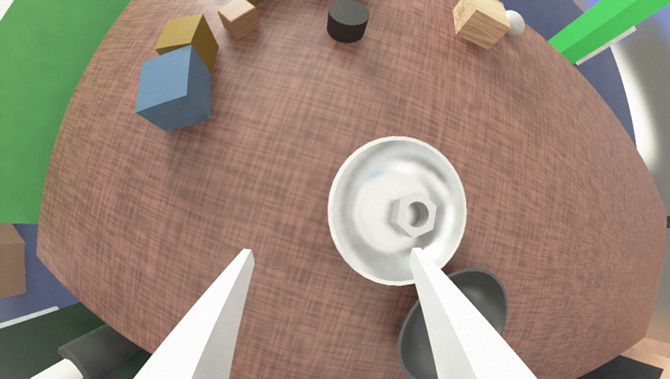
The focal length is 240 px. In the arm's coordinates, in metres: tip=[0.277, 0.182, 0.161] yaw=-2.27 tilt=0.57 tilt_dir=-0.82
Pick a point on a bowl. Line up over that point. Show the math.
Bowl: at (373, 204)
Where the gripper would land: (322, 237)
Offset right in the image ≈ 0.041 m
Offset up in the image ≈ 0.027 m
Image right, in the arm's axes = (cos(yaw), sin(yaw)) = (cos(-2.27), sin(-2.27)) = (-0.644, -0.765)
Image up, in the arm's axes = (-sin(yaw), cos(yaw)) = (0.765, -0.644)
Move = offset right * image right + offset up * image up = 0.041 * (-0.644, -0.765) + 0.027 * (0.765, -0.644) = (-0.006, -0.049) m
Goal = tip + move = (0.277, 0.182) + (-0.006, -0.049) = (0.271, 0.133) m
Distance to move = sqrt((-0.006)^2 + (-0.049)^2) = 0.049 m
Lined up to begin with (within 0.02 m)? 0.049 >= 0.02, so no
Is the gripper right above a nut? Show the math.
Nut: at (424, 215)
Where the gripper would land: (322, 237)
Offset right in the image ≈ 0.083 m
Offset up in the image ≈ 0.016 m
Image right, in the arm's axes = (cos(yaw), sin(yaw)) = (cos(-2.27), sin(-2.27)) = (-0.644, -0.765)
Image up, in the arm's axes = (-sin(yaw), cos(yaw)) = (0.765, -0.644)
Move = offset right * image right + offset up * image up = 0.083 * (-0.644, -0.765) + 0.016 * (0.765, -0.644) = (-0.041, -0.074) m
Goal = tip + move = (0.277, 0.182) + (-0.041, -0.074) = (0.236, 0.108) m
Distance to move = sqrt((-0.041)^2 + (-0.074)^2) = 0.085 m
Lined up (within 0.02 m)? 0.085 >= 0.02, so no
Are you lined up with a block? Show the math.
Block: at (175, 90)
Where the gripper would land: (322, 237)
Offset right in the image ≈ -0.115 m
Offset up in the image ≈ 0.109 m
Image right, in the arm's axes = (cos(yaw), sin(yaw)) = (cos(-2.27), sin(-2.27)) = (-0.644, -0.765)
Image up, in the arm's axes = (-sin(yaw), cos(yaw)) = (0.765, -0.644)
Move = offset right * image right + offset up * image up = -0.115 * (-0.644, -0.765) + 0.109 * (0.765, -0.644) = (0.157, 0.018) m
Goal = tip + move = (0.277, 0.182) + (0.157, 0.018) = (0.434, 0.200) m
Distance to move = sqrt(0.157^2 + 0.018^2) = 0.158 m
Lined up (within 0.02 m)? 0.158 >= 0.02, so no
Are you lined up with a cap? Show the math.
Cap: at (347, 20)
Where the gripper would land: (322, 237)
Offset right in the image ≈ 0.020 m
Offset up in the image ≈ 0.193 m
Image right, in the arm's axes = (cos(yaw), sin(yaw)) = (cos(-2.27), sin(-2.27)) = (-0.644, -0.765)
Image up, in the arm's axes = (-sin(yaw), cos(yaw)) = (0.765, -0.644)
Move = offset right * image right + offset up * image up = 0.020 * (-0.644, -0.765) + 0.193 * (0.765, -0.644) = (0.135, -0.140) m
Goal = tip + move = (0.277, 0.182) + (0.135, -0.140) = (0.412, 0.042) m
Distance to move = sqrt(0.135^2 + (-0.140)^2) = 0.194 m
Lined up (within 0.02 m)? 0.194 >= 0.02, so no
